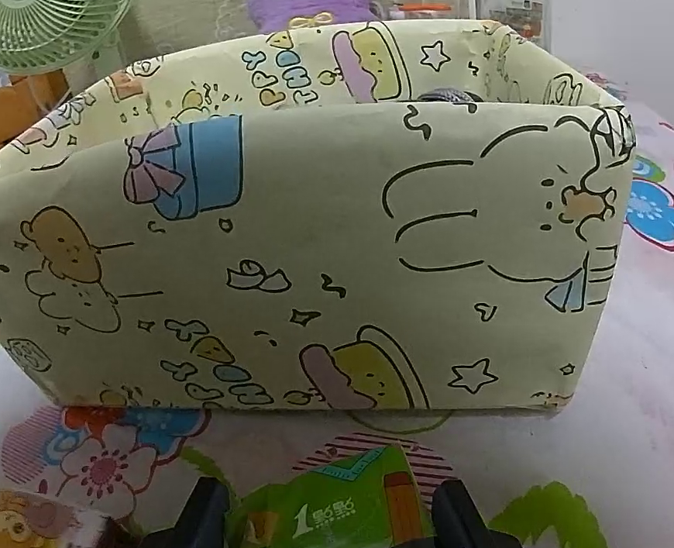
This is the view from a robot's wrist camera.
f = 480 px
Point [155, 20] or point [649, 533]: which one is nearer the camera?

Point [649, 533]

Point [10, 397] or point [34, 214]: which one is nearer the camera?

Point [34, 214]

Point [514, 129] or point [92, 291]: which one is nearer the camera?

Point [514, 129]

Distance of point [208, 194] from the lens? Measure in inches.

3.8 inches

